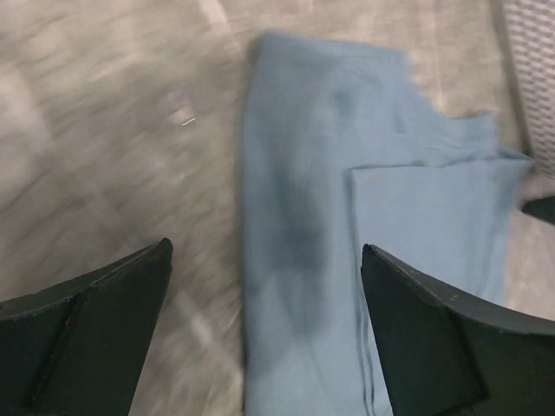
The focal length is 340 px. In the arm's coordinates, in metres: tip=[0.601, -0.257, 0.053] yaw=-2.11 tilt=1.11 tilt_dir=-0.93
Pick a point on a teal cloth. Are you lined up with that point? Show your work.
Teal cloth: pixel (353, 164)
Going straight down, the gripper lands at: (229, 249)
Gap right in the picture: about 0.091 m
Gap up in the picture: about 0.057 m
Picture right, in the arm's axes = (cos(yaw), sin(yaw)) = (cos(-2.11), sin(-2.11)) = (-0.513, -0.858)
Picture up, in the arm's axes = (-sin(yaw), cos(yaw)) = (0.858, -0.513)
Move = gap right * picture right + gap up * picture up = 0.091 * (-0.513, -0.858) + 0.057 * (0.858, -0.513) = (0.002, -0.107) m
Goal = tip + move = (0.601, -0.257) + (0.002, -0.107) = (0.603, -0.364) m
Distance to move = sqrt(0.002^2 + (-0.107)^2) = 0.107 m
Lined up (within 0.02 m)? 0.107 >= 0.02, so no
